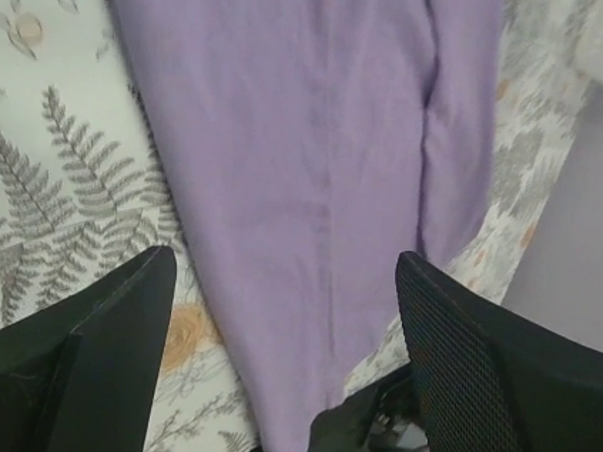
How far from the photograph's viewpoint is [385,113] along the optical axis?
1.085 feet

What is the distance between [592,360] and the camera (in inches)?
3.13

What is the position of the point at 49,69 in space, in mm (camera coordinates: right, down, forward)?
(-77, -48, 164)

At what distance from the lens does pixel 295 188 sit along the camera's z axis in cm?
29.2

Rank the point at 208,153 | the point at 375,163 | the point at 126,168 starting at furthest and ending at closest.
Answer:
the point at 375,163, the point at 208,153, the point at 126,168

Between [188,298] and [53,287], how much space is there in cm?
7.4

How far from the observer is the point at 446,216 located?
0.465 m

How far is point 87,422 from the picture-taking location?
90 mm

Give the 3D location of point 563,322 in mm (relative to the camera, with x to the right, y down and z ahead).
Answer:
(373, 137, 811)

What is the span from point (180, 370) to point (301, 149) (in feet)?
0.415

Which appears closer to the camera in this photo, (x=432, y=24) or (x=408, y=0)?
(x=408, y=0)

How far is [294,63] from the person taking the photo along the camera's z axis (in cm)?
24.8

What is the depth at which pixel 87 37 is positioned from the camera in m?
0.169

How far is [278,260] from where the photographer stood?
30.9 cm

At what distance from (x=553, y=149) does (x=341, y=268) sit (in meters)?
0.426

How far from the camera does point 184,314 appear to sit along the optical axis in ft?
0.876

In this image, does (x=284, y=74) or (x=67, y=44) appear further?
(x=284, y=74)

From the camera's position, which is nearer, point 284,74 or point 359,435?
point 284,74

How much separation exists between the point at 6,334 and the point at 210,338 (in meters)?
0.208

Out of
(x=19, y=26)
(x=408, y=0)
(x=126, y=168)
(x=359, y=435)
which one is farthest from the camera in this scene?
(x=359, y=435)

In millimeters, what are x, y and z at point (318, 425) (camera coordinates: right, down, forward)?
(13, 160, 460)

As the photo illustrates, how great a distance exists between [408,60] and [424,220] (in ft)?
0.501

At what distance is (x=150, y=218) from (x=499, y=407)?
172 mm
